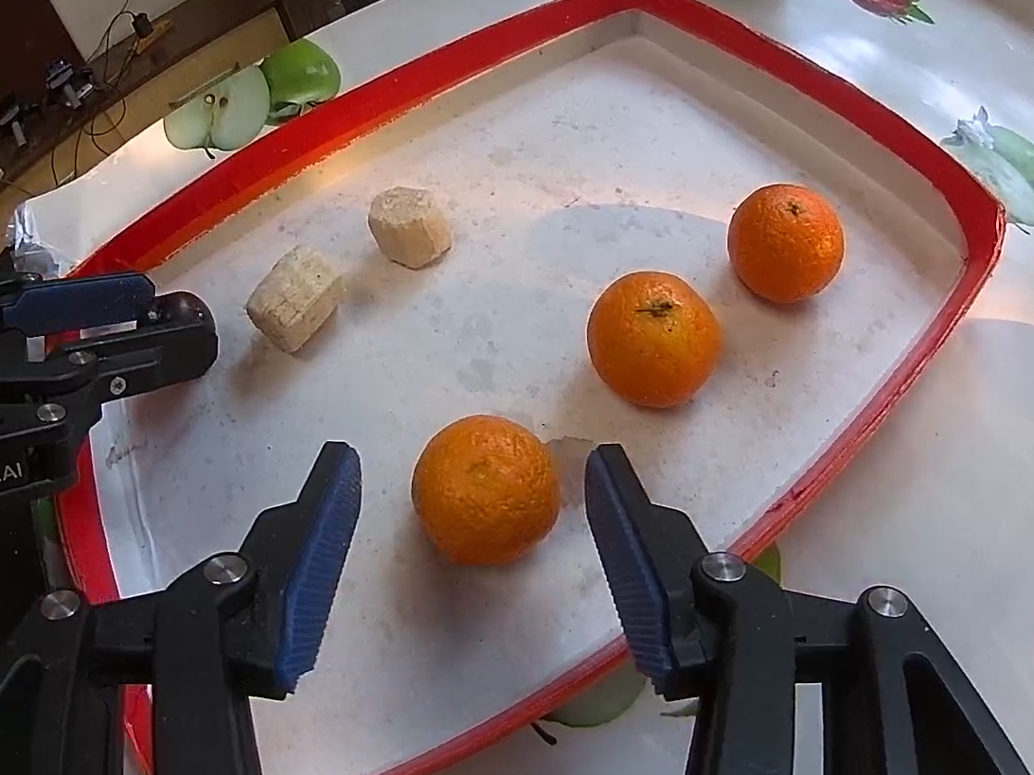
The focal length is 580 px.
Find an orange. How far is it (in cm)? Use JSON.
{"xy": [655, 341], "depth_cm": 13.5}
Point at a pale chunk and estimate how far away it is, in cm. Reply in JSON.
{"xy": [303, 290], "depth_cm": 17.2}
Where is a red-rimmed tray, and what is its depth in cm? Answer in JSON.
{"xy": [634, 110], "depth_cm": 22.8}
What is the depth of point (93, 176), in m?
0.250
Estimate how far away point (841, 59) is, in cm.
23.7
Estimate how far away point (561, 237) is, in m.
0.194
